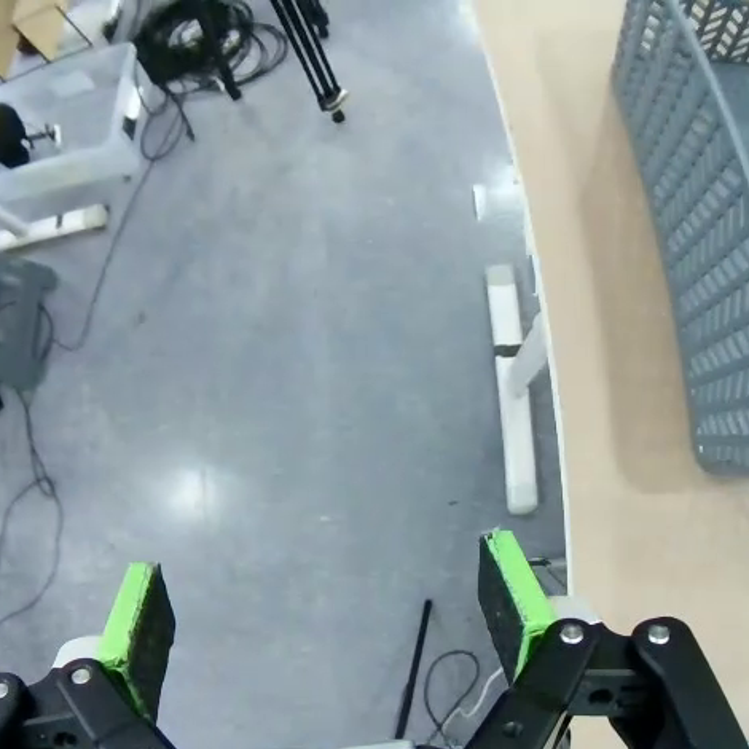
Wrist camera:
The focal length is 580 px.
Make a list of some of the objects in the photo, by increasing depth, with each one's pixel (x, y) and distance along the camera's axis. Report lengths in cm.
black tripod: [305, 23], 102.5 cm
black cable: [172, 134], 141.4 cm
black cable: [252, 48], 141.5 cm

